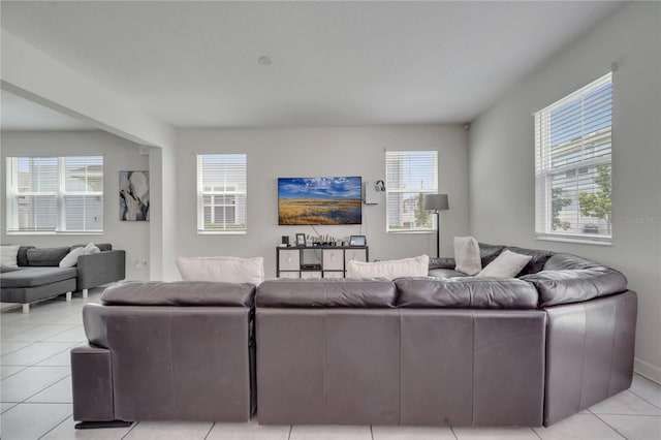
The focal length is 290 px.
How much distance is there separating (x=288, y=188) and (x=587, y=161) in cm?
395

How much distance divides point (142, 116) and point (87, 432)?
4038mm

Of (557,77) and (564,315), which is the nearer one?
(564,315)

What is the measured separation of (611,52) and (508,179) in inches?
66.4

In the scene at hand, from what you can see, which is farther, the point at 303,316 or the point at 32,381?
the point at 32,381

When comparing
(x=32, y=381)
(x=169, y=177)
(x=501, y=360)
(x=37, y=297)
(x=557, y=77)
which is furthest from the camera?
(x=169, y=177)

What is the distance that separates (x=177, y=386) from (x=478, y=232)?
4548mm

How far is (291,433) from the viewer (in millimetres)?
1538

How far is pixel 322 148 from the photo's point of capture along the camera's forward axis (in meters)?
5.11

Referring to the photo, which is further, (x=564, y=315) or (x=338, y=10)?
(x=338, y=10)

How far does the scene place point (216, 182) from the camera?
530 centimetres

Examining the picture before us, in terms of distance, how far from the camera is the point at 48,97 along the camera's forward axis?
284cm

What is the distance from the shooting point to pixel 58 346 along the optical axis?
2.69m

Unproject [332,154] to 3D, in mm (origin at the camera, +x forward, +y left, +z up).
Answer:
(5113, -27, 1164)

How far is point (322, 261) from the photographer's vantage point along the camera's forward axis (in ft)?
15.4

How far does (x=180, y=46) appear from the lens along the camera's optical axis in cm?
271

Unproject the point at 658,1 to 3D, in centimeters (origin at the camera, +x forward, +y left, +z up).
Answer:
(196, -223, 148)

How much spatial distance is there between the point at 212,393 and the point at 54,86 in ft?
11.3

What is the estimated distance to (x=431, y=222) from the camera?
16.8ft

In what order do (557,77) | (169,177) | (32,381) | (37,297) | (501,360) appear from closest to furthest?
(501,360) < (32,381) < (557,77) < (37,297) < (169,177)

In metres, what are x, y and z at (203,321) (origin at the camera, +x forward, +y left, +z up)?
(1.49, 0.65, -0.52)

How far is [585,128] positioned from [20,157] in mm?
8402

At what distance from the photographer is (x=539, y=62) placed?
3.01 metres
